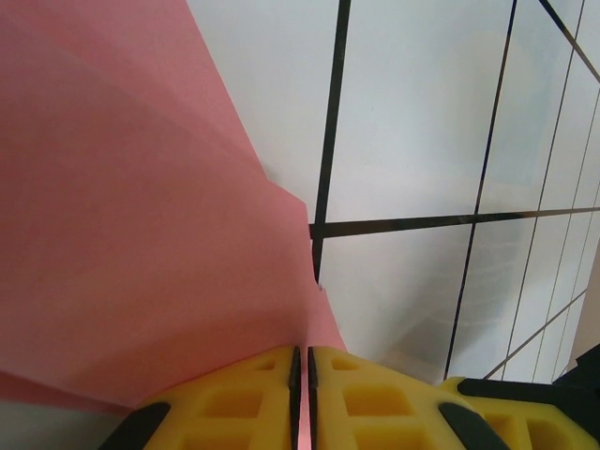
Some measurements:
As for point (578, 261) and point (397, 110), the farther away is point (578, 261).
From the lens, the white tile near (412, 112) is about 112 mm away.
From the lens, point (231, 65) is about 68 mm away.
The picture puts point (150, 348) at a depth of 66 mm.
